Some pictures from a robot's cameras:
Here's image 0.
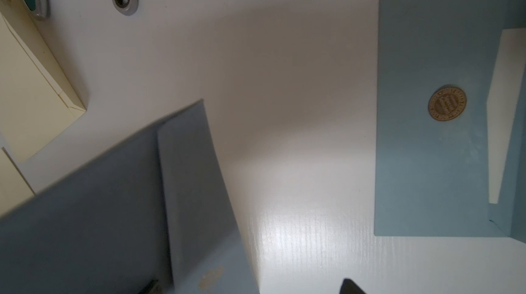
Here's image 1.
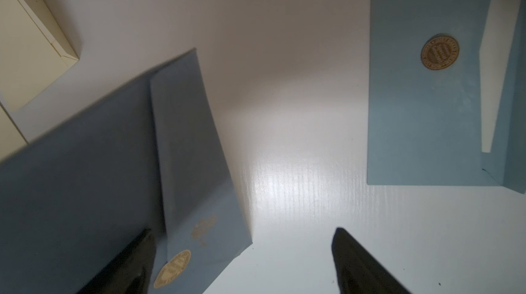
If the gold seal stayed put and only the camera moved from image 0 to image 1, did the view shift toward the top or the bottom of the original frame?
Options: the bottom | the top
the bottom
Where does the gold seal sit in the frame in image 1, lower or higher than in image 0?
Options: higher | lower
higher
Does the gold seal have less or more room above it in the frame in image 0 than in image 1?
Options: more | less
more
